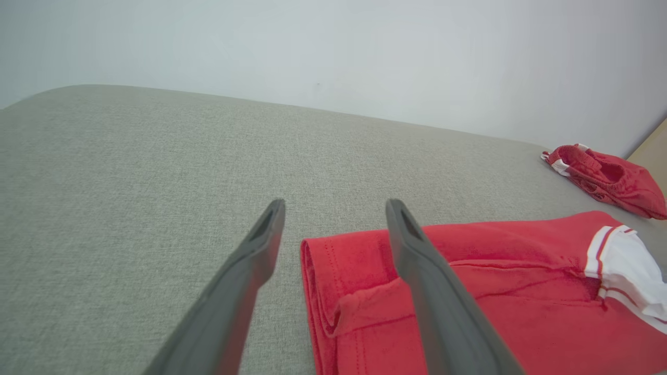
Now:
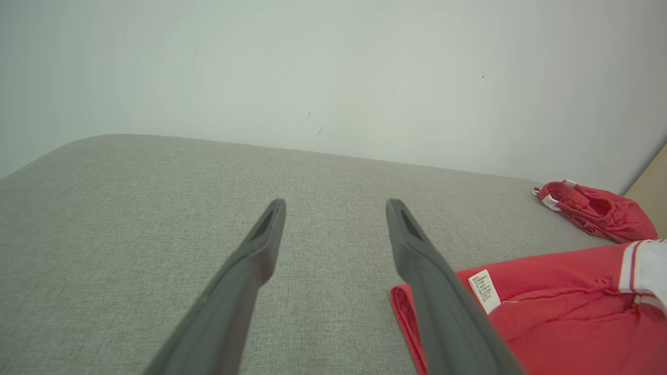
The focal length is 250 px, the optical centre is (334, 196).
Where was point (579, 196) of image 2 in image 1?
[592, 160]
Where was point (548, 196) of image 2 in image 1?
[559, 160]
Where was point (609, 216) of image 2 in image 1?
[621, 182]
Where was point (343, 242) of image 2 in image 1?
[349, 205]
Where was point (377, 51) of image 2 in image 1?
out of view
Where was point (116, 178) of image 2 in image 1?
[88, 132]
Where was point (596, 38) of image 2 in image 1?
out of view
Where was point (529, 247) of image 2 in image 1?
[541, 212]
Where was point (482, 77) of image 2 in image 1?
[497, 28]
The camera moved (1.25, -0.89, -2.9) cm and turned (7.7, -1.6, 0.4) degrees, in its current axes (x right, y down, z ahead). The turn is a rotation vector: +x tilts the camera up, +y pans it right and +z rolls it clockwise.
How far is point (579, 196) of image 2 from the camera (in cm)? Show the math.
Same point in image 1: (592, 160)
Lens distortion: too large to triangulate
Depth by eye ≈ 41.4 cm
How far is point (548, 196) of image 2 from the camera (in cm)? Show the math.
Same point in image 1: (559, 160)
Lens distortion: too large to triangulate
Depth by eye ≈ 44.7 cm
